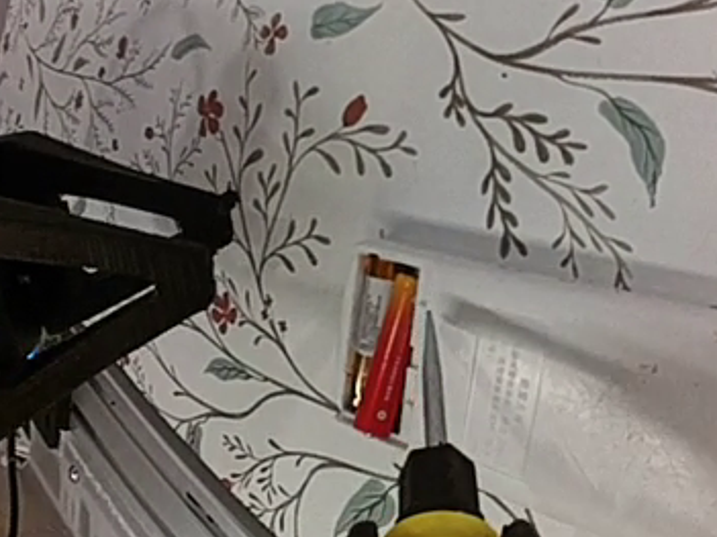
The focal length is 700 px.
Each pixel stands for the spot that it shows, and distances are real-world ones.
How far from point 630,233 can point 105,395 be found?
0.28 m

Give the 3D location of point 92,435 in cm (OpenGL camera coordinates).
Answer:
(-14.4, -9.2, -35.5)

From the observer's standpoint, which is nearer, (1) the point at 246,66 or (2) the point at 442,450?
(2) the point at 442,450

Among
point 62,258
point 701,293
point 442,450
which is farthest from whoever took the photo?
point 62,258

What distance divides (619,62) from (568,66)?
0.01 meters

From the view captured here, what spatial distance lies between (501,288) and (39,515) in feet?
1.34

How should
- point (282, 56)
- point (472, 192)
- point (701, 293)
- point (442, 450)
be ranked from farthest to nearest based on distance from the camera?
point (282, 56)
point (472, 192)
point (701, 293)
point (442, 450)

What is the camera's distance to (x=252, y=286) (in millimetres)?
248

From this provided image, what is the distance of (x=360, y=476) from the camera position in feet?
0.70

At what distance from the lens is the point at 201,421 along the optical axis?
0.28 meters

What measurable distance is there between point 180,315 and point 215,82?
0.12 m

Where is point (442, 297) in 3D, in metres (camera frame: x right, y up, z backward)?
(0.020, -0.007, -0.168)

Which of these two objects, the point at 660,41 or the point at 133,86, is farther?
the point at 133,86

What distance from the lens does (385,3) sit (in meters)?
0.20

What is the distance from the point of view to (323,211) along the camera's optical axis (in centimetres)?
22.0

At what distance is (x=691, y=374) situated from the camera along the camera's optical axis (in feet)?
0.40

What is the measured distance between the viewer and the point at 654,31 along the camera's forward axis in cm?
14.1

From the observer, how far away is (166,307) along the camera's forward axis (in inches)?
6.75

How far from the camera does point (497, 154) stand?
0.570 ft

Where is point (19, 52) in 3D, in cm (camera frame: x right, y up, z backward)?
(-25.5, 15.2, -45.9)

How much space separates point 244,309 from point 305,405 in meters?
0.04

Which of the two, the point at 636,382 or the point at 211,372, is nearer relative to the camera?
the point at 636,382

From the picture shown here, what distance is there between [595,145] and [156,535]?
0.27 meters
